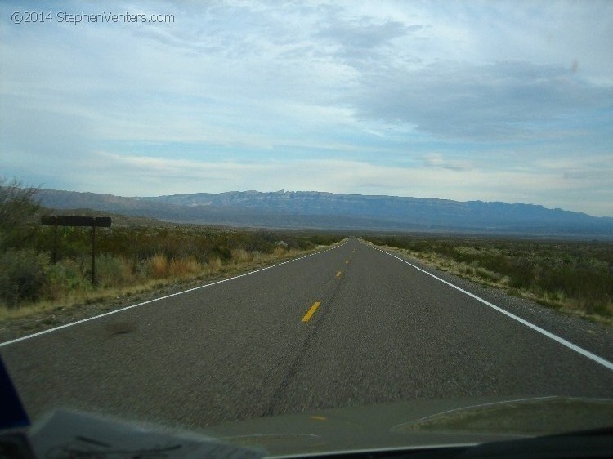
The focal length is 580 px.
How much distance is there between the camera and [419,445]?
3529 millimetres

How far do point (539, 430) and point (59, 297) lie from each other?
41.2 feet

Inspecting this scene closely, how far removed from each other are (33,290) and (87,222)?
134 inches

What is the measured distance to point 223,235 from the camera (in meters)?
50.6

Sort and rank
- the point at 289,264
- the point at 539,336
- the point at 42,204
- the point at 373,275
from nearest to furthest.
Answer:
the point at 539,336
the point at 42,204
the point at 373,275
the point at 289,264

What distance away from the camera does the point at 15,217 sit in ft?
50.4

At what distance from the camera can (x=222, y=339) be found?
29.9 ft

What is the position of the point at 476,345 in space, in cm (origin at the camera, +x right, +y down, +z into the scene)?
(257, 175, 873)

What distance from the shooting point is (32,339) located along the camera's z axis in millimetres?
9031

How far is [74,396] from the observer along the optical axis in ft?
19.5

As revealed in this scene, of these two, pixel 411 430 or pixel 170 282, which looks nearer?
pixel 411 430

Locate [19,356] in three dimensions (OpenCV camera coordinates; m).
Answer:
(-3.86, 1.71, 7.80)

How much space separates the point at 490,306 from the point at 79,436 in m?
11.4

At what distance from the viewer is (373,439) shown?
369cm

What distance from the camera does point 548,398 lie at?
16.2 ft

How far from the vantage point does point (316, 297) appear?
582 inches

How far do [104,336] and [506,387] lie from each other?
6172mm

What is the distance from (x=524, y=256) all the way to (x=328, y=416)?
48.5 meters

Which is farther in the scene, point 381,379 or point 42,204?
point 42,204

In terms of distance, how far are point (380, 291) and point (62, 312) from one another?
835 centimetres

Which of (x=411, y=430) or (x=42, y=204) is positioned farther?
(x=42, y=204)

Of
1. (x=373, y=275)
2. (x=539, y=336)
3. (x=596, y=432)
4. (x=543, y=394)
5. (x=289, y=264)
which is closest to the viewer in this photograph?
(x=596, y=432)

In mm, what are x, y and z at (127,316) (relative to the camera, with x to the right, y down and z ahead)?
(-3522, 1717, 11438)
